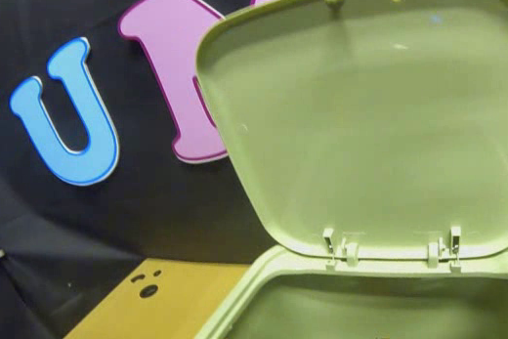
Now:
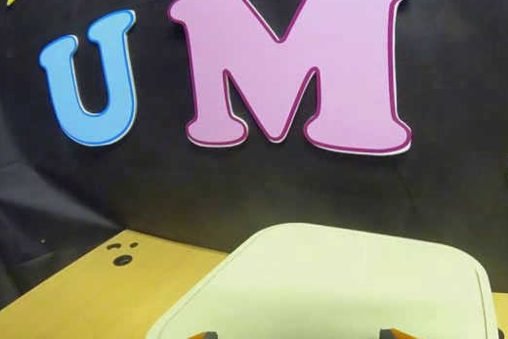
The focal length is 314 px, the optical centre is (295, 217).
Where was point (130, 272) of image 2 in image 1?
[159, 300]
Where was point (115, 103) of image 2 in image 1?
[96, 136]
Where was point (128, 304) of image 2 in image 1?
[163, 336]
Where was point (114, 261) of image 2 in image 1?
[141, 293]
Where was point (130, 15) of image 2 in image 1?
[83, 42]
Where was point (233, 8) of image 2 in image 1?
[185, 10]
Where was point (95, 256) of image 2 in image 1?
[122, 291]
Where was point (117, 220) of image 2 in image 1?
[136, 251]
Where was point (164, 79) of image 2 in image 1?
[136, 101]
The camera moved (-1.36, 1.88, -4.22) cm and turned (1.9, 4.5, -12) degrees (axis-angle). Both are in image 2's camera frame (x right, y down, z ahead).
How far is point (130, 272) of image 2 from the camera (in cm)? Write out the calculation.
Same point in image 1: (159, 300)
Lens distortion: too large to triangulate
Depth ~ 66.0 cm
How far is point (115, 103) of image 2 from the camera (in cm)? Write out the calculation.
Same point in image 1: (96, 136)
Lens distortion: too large to triangulate
Depth ~ 48.3 cm
